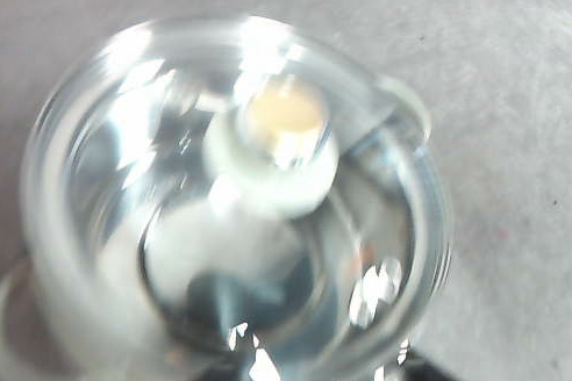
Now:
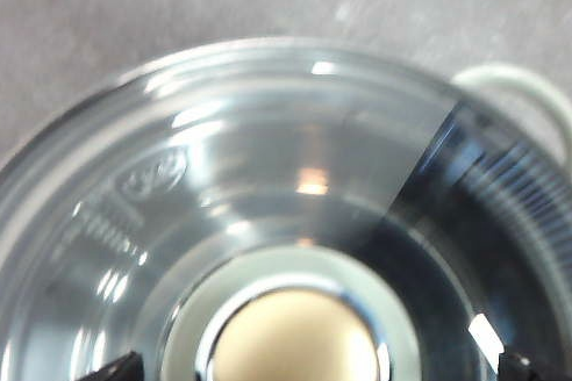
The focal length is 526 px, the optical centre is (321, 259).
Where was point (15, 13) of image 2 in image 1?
[65, 13]
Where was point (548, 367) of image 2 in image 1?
on the gripper
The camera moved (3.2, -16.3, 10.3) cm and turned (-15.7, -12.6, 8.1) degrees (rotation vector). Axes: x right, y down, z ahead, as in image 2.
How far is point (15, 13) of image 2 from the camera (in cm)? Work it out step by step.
Match in image 1: (65, 13)
Lens distortion: small
With the camera's turn undone = (65, 13) rotated by (15.7, 12.6, -8.1) degrees = (122, -121)
Disparity in y = -121 - 13 = -134 px
Pixels from centre = -121 - 259 = -380 px
Depth = (focal length × move down - pixels from centre × move ahead) / disparity = (526 × (-16.3) - (-380) × 10.3) / (-134) = (-8573.8 - (-3914)) / (-134) = -4659.8 / (-134) = 34.8 cm
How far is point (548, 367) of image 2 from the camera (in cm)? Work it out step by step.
Match in image 1: it moves with the camera, so can't triangulate
Depth by eye ≈ 11.6 cm
